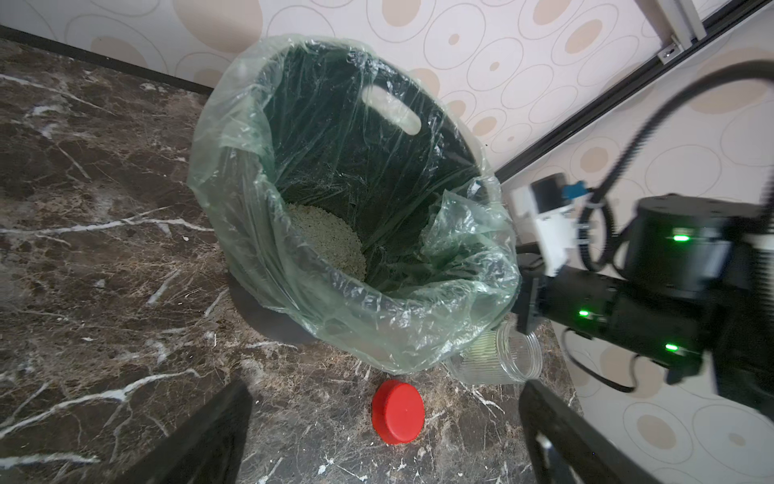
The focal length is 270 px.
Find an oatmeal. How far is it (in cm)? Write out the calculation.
Pixel: (326, 239)
Endpoints: (295, 204), (365, 270)
Apparent size = √((365 − 295)² + (270 − 204)²) = 96 px
True size ≈ 13.2 cm
Depth = focal length × true size ÷ apparent size = 270 × 13.2 ÷ 96 = 37.1 cm
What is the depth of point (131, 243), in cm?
29.6
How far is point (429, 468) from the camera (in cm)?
37.9
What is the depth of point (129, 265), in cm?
28.8
